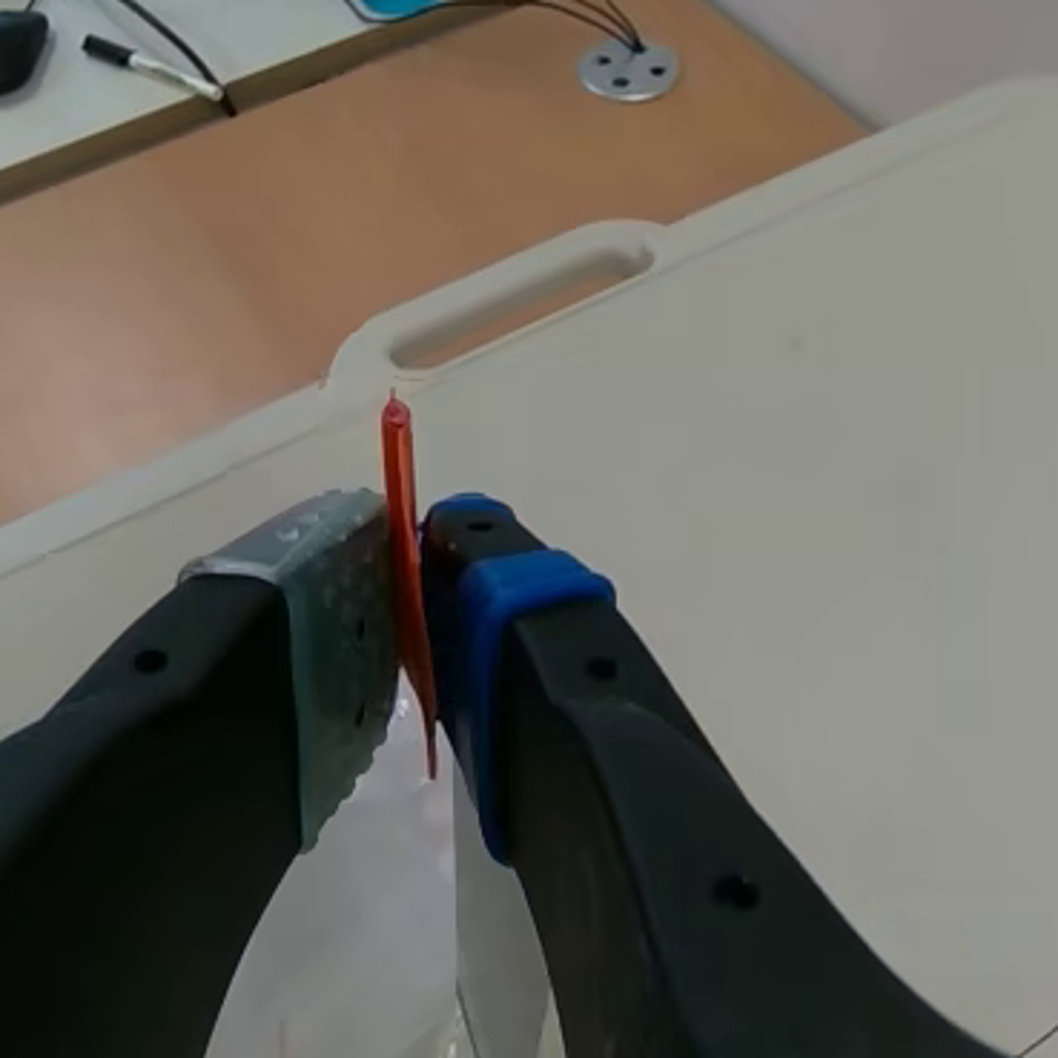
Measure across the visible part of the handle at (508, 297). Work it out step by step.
True size: about 13.2 cm
Edge pixels: (330, 376), (661, 231)
Size in the image = sqrt((661 - 330)^2 + (376 - 231)^2) = 361 px
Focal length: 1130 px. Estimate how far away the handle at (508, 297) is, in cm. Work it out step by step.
Distance = focal length * true size / size in the image = 1130 * 13.2 / 361 = 41.3 cm
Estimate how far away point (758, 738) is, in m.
0.305
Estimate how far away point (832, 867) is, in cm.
28.4
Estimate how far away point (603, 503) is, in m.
0.349
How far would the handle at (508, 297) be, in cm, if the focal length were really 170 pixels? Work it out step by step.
Distance = focal length * true size / size in the image = 170 * 13.2 / 361 = 6.2 cm
